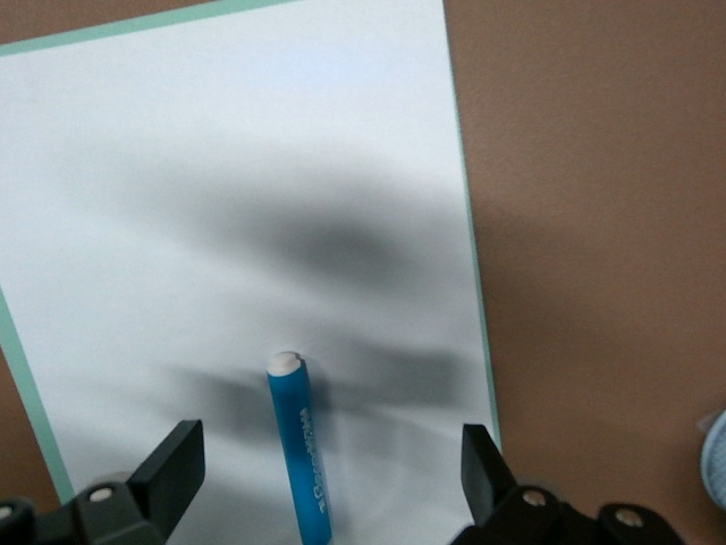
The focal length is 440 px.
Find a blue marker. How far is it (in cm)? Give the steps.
Pixel: (302, 449)
Edge pixels: (284, 452), (315, 446)
Size in pixels = sqrt((315 - 284)^2 + (452 - 446)^2) = 32 px
True size: about 1.4 cm
Depth = focal length * true size / size in pixels = 440 * 1.4 / 32 = 19.2 cm
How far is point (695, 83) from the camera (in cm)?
17.9
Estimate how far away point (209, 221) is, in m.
0.190
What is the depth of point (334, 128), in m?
0.182
